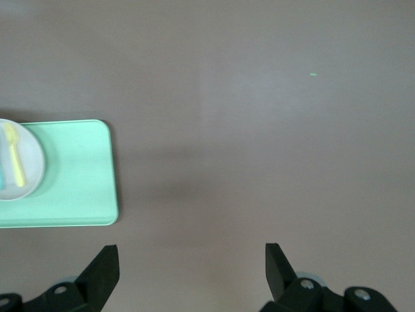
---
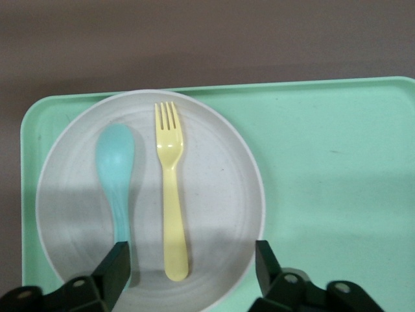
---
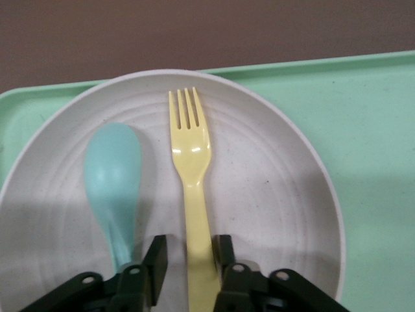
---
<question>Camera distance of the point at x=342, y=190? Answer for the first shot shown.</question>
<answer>approximately 23 in</answer>
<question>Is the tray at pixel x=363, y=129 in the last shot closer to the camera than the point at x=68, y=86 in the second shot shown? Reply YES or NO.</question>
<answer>YES</answer>
